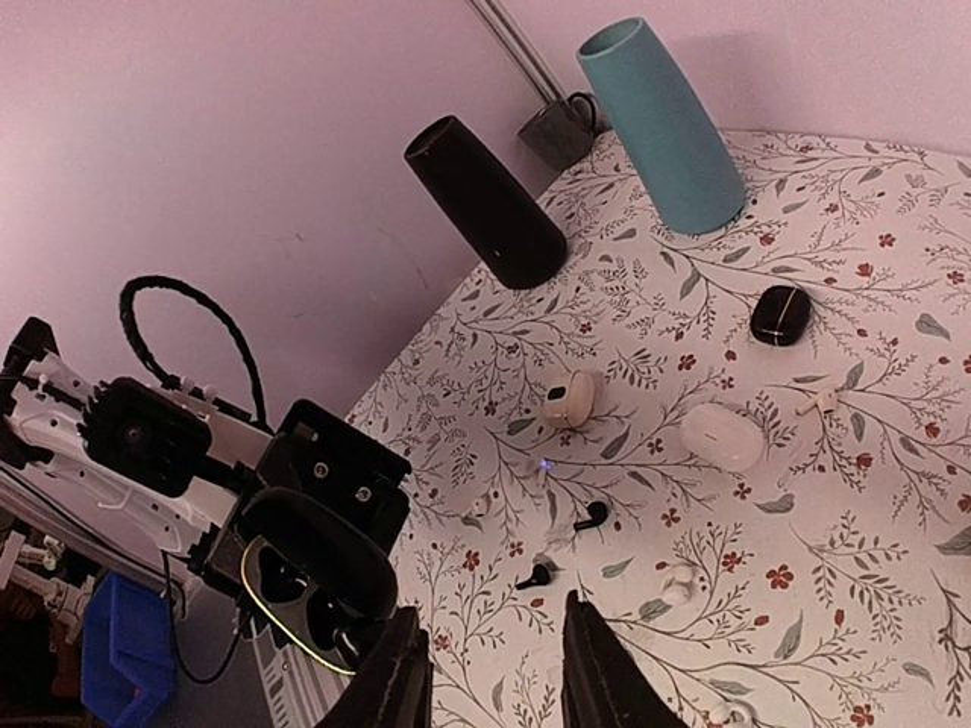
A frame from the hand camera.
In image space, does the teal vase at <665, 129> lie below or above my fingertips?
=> Above.
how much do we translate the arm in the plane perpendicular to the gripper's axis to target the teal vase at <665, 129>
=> Right 6.2 in, then up 3.9 in.
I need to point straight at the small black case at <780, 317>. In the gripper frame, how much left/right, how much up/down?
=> Right 8.8 in, then down 1.2 in.
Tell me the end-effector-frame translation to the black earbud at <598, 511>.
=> Right 3.3 in, then down 6.8 in, then forward 8.9 in.
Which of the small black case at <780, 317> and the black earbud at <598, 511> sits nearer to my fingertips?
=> The black earbud.
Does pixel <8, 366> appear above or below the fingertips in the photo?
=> Above.
